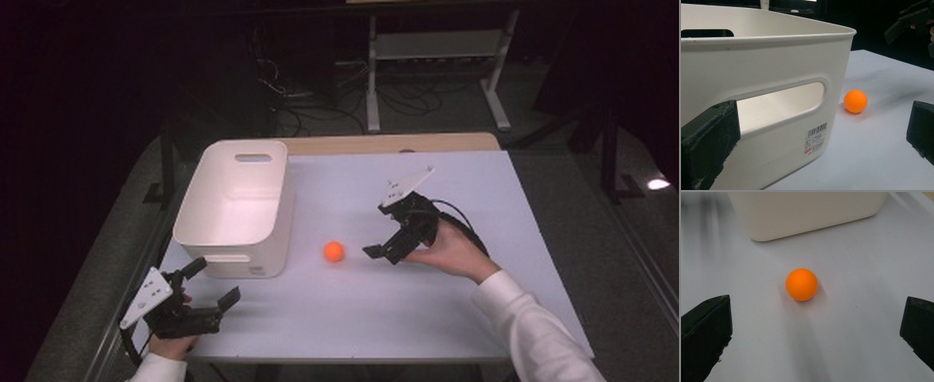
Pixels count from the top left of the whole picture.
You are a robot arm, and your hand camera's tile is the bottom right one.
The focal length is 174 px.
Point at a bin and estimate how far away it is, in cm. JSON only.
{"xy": [805, 212], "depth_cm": 24.7}
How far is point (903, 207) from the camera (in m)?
0.318
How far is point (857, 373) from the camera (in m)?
0.180
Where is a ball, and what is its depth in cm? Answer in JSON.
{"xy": [801, 284], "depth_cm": 19.9}
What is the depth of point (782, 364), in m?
0.187
